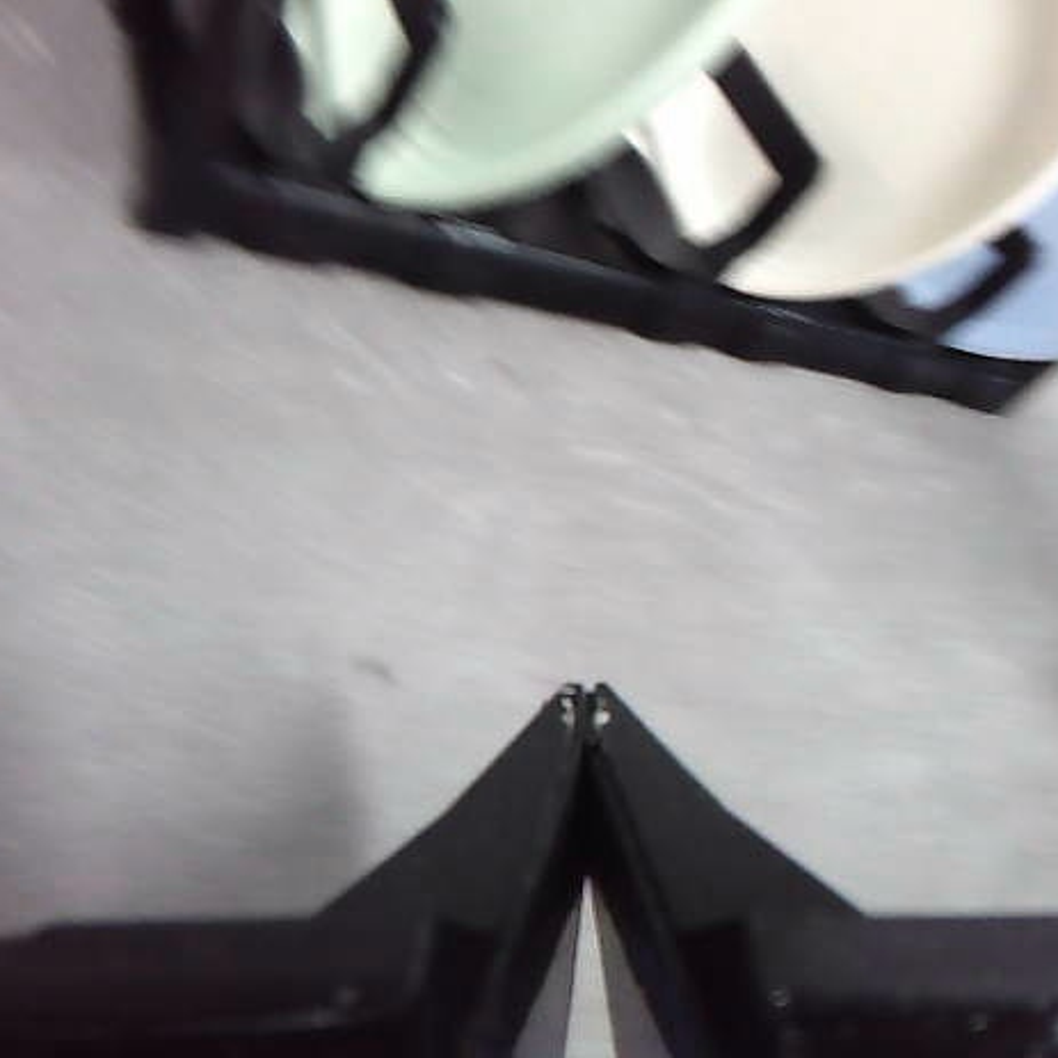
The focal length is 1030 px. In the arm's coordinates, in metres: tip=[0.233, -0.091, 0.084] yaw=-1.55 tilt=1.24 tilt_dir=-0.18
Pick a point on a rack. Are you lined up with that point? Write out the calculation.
Rack: at (590, 282)
Spot straight below the gripper: (350, 966)
Error right in the image ≈ 0.036 m
Error up in the image ≈ 0.222 m
Image right, in the arm's axes = (cos(yaw), sin(yaw)) = (cos(-1.55), sin(-1.55)) = (0.021, -1.000)
Image up, in the arm's axes = (-sin(yaw), cos(yaw)) = (1.000, 0.021)
Move = error right * image right + error up * image up = 0.036 * (0.021, -1.000) + 0.222 * (1.000, 0.021) = (0.223, -0.031) m
Target = tip + move = (0.233, -0.091) + (0.223, -0.031) = (0.456, -0.122) m
Distance to move = sqrt(0.223^2 + (-0.031)^2) = 0.225 m
Lined up (within 0.02 m)? 0.225 >= 0.02, so no
